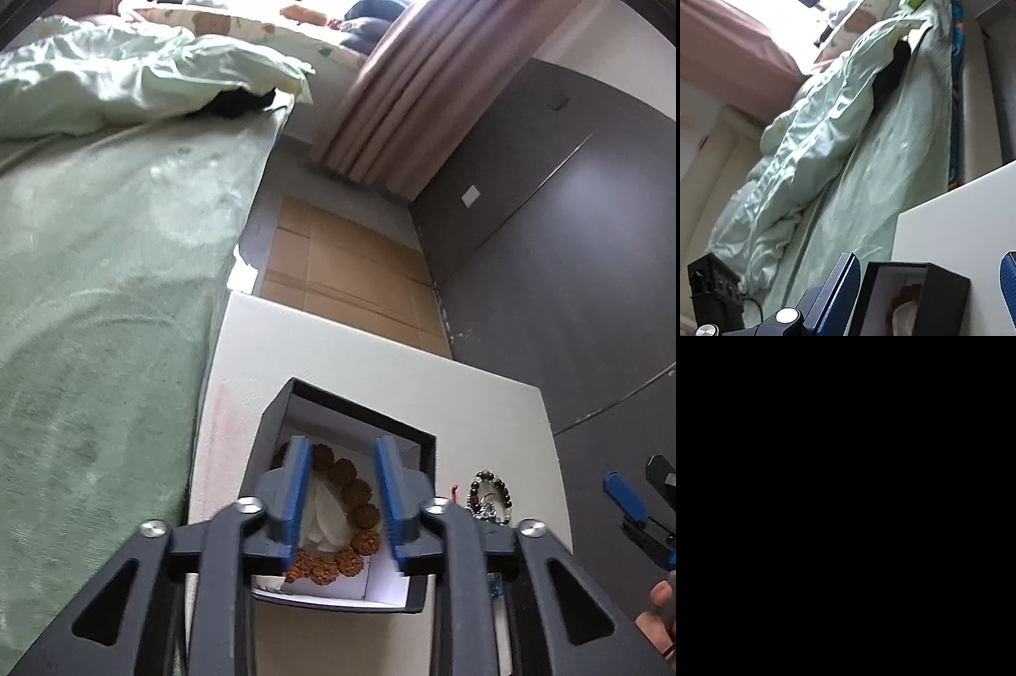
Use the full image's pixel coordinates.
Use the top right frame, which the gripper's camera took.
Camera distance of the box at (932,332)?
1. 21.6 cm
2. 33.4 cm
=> 1.
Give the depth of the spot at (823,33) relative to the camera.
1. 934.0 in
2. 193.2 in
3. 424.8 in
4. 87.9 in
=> 4.
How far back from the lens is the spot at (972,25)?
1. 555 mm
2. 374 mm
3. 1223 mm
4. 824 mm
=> 3.
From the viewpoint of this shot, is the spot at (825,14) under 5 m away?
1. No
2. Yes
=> 2.
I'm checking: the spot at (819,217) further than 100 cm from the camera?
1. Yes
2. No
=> 2.
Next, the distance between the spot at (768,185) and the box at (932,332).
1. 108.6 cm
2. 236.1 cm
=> 1.
